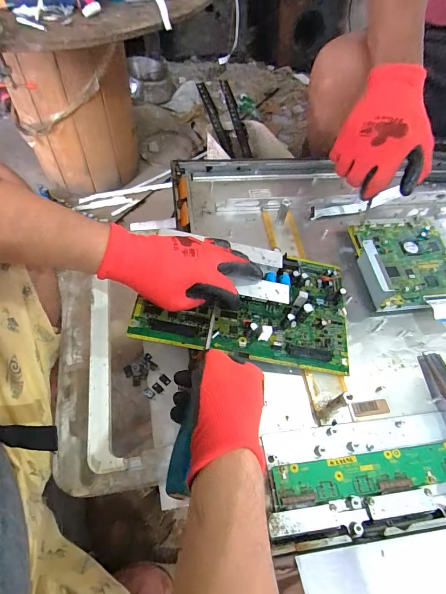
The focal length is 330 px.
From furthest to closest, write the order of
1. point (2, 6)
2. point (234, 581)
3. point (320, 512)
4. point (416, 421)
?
1. point (2, 6)
2. point (416, 421)
3. point (320, 512)
4. point (234, 581)

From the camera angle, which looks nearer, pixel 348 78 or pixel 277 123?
pixel 348 78

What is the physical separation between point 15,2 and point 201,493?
725mm

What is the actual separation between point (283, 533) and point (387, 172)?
445 mm

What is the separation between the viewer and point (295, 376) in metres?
0.431

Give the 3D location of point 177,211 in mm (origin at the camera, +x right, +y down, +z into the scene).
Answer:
(-75, -138, 551)

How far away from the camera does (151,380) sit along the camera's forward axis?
430 mm

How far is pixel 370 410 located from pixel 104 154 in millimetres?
854

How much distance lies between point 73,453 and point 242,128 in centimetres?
98.5

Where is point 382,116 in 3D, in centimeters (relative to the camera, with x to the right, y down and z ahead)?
(19.6, -22.0, 42.3)

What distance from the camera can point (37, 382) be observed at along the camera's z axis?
38.8 cm

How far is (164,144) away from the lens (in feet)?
3.871

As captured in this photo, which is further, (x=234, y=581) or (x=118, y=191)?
(x=118, y=191)

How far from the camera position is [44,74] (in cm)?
72.3

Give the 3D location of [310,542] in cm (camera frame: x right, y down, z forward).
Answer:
(9.0, 25.3, 31.5)

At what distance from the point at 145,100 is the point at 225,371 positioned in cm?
130.6

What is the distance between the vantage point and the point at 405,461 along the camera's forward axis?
0.374 meters

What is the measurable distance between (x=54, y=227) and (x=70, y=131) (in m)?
0.648

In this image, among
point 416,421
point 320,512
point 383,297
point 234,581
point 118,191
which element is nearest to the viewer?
point 234,581

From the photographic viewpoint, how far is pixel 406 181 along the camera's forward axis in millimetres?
445

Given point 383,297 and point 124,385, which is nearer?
point 383,297

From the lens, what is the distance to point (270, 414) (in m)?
0.406

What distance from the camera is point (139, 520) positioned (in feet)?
1.847
